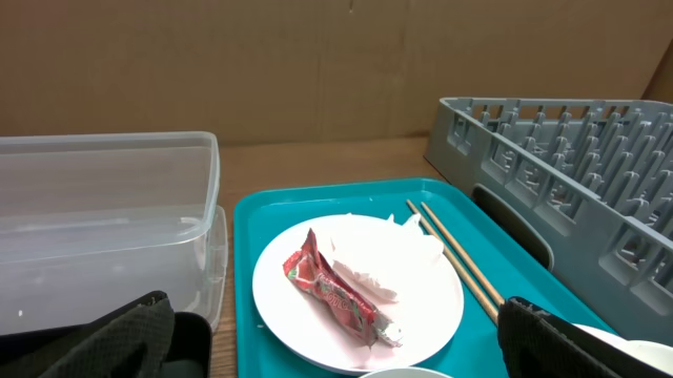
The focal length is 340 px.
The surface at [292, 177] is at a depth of 51 centimetres.
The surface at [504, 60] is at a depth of 66 centimetres.
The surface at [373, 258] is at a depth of 35 centimetres.
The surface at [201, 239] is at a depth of 22 centimetres.
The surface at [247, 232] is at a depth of 39 centimetres.
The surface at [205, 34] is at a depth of 50 centimetres.
